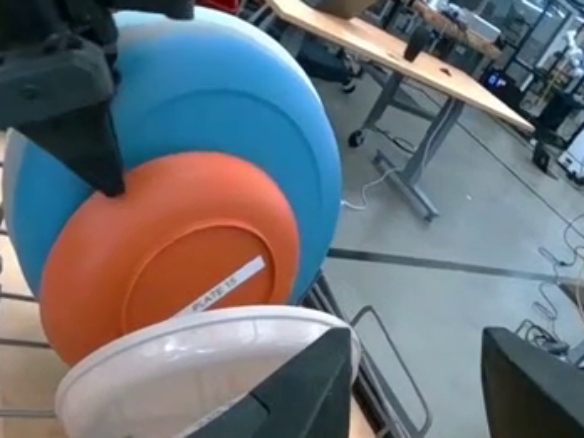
* **sensor-to-spot at (393,224) distance (feet):** 9.8
* **the spot at (359,428) vs the spot at (413,4) farther:** spot at (413,4)
* **the spot at (193,415) distance from lens (feet):** 0.9
* **the spot at (462,383) ↔ the spot at (44,363) distance (feet):** 6.3
* **camera range to the spot at (462,383) (feet):** 6.8
